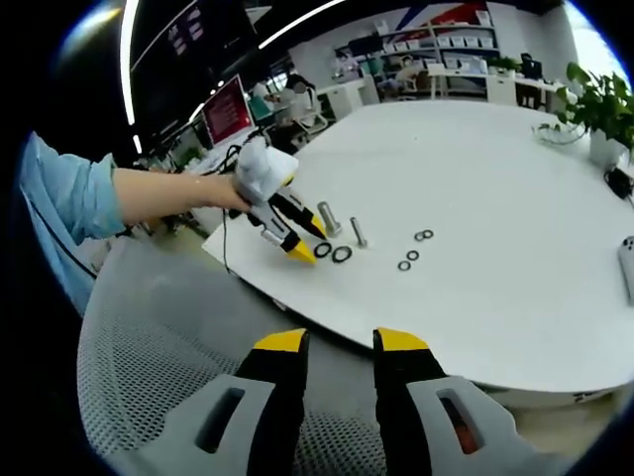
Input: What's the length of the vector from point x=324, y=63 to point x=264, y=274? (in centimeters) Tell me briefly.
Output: Straight-line distance, point x=324, y=63 to point x=264, y=274: 564 cm.
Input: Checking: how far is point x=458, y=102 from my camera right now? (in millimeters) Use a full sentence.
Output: From the viewpoint of this photo, point x=458, y=102 is 751 mm away.
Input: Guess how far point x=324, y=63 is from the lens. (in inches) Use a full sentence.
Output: The z-distance from the camera to point x=324, y=63 is 153 in.
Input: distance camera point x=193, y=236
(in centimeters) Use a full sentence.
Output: The camera is separated from point x=193, y=236 by 275 cm.
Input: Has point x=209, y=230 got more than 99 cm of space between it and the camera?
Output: yes
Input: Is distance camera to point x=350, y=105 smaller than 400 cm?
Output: yes
